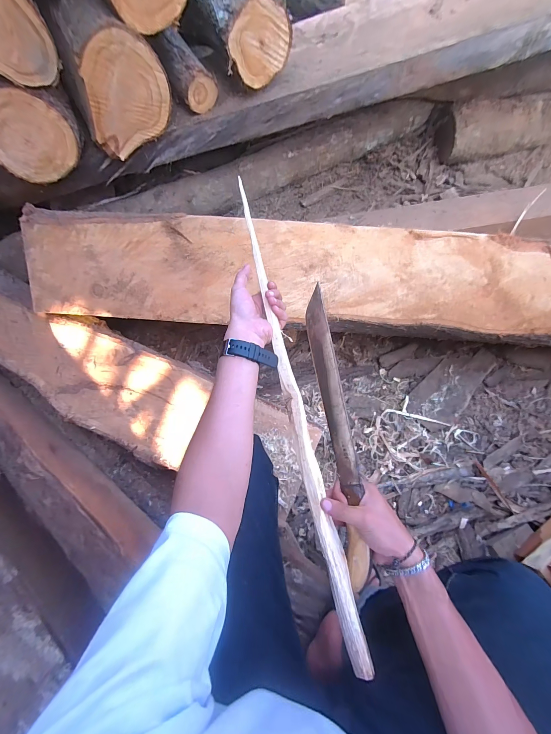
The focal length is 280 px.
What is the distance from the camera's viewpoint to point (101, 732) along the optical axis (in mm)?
162

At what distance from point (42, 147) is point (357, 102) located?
36.35 inches

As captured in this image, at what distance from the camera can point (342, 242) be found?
0.728 m

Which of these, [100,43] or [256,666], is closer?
[256,666]

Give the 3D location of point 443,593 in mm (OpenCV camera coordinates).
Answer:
(196, 264, 331)

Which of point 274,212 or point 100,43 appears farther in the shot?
point 274,212

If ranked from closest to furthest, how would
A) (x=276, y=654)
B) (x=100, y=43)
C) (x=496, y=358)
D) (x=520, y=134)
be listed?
(x=276, y=654)
(x=100, y=43)
(x=496, y=358)
(x=520, y=134)

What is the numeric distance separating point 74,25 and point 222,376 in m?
0.995

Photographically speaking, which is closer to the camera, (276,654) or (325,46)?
(276,654)

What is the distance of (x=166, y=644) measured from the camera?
0.675ft

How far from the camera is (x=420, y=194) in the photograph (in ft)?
3.972

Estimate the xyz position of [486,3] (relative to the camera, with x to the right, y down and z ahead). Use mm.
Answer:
(608, -1048, 818)

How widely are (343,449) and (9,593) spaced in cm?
72.0

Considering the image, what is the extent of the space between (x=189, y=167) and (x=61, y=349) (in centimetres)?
98.5

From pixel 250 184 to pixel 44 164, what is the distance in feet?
2.277

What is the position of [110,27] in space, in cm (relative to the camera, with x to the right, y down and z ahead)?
(-38.8, -79.7, 66.6)

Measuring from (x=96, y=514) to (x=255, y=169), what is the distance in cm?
128.5

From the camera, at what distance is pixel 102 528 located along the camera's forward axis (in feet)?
1.990

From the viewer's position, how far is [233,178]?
3.809 ft

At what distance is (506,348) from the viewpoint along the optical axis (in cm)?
96.6

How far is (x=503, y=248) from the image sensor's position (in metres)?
0.718

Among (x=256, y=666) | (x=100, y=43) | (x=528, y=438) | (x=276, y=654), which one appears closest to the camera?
(x=256, y=666)

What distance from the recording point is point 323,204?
1.240 meters
